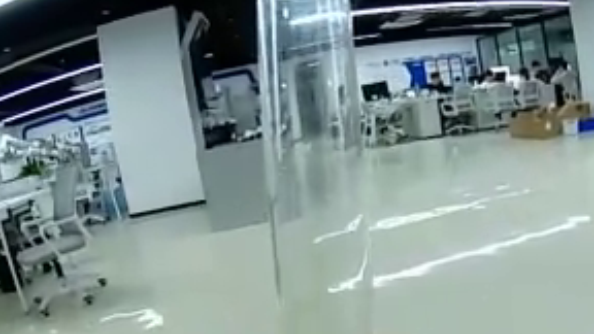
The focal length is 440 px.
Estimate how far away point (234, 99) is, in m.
5.409
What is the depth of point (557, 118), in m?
5.534
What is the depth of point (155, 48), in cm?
444.2
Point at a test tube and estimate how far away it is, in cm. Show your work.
Pixel: (306, 46)
Edges: (274, 254), (367, 248)
Span in the image = √((367 − 274)² + (254 − 248)²) = 93 px
Real span ≈ 2.0 cm
Distance from the camera = focal length × real span / span in the image = 440 × 2.0 / 93 = 9.5 cm
